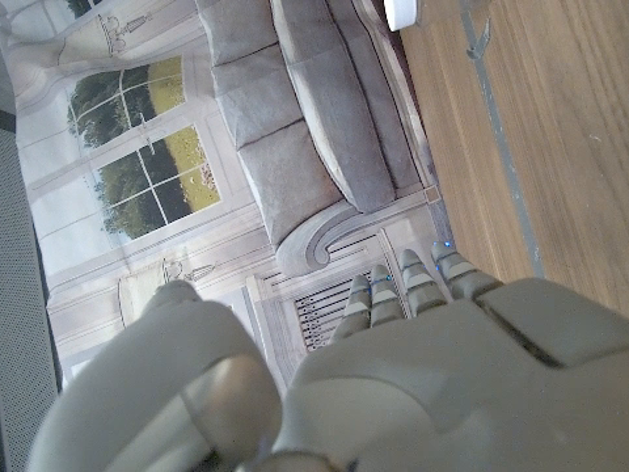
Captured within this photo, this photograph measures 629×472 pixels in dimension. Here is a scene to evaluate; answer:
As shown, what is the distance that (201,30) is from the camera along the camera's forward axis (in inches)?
26.69

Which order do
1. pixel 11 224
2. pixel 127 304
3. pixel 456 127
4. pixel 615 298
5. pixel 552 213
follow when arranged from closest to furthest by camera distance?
1. pixel 615 298
2. pixel 552 213
3. pixel 456 127
4. pixel 127 304
5. pixel 11 224

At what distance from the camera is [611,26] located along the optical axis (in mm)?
124

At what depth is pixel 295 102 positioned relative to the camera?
56.6 centimetres

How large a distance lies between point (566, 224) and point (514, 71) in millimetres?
112

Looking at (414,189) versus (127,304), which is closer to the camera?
(414,189)

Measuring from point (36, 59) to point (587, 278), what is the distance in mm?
1041

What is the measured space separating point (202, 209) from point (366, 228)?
32.6cm

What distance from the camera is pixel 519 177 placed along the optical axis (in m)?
0.23

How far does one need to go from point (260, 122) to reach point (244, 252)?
0.754 feet

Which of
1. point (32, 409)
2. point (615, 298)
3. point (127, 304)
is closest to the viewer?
point (615, 298)

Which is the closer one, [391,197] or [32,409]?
[391,197]

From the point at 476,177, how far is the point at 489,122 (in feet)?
0.26

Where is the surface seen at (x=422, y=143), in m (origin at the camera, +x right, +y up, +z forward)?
(0.203, 0.157, 0.527)

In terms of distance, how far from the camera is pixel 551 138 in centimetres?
18.2

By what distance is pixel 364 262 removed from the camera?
526 millimetres

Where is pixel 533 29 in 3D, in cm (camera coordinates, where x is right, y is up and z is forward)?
(14.2, 12.2, 17.7)

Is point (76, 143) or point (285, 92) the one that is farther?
point (76, 143)

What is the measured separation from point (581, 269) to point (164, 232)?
2.145 ft

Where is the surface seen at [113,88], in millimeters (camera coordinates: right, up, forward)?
(-402, 273, 654)

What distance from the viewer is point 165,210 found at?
621 mm

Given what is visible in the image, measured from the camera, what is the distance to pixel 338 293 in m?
0.53

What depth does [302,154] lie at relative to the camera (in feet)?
1.86
